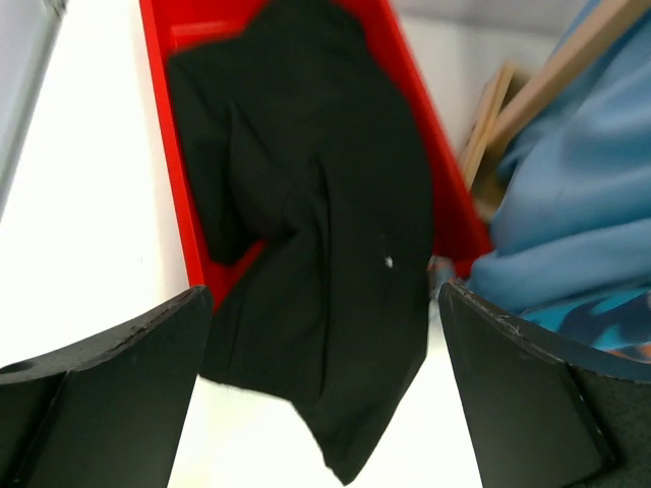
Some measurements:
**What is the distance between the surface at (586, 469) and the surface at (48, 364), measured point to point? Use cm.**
Somewhere around 10.2 centimetres.

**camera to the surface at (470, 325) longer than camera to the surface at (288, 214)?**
no

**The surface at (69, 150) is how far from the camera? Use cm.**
Close to 44.8 centimetres.

